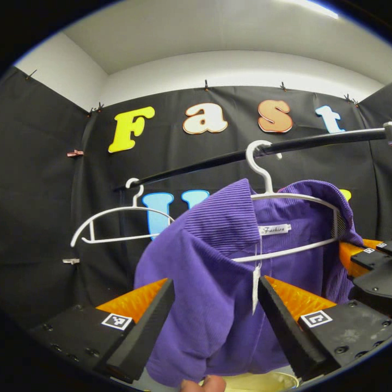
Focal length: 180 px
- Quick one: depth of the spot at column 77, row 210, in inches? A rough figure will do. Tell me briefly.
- The distance between the lens and the spot at column 77, row 210 is 34 inches.
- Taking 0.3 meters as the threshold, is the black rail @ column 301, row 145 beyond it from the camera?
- No.
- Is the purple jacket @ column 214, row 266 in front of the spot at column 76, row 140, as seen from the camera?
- Yes.
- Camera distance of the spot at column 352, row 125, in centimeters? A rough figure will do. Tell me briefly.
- The estimated depth of the spot at column 352, row 125 from the camera is 70 centimeters.
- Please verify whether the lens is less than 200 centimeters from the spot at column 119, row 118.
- Yes.
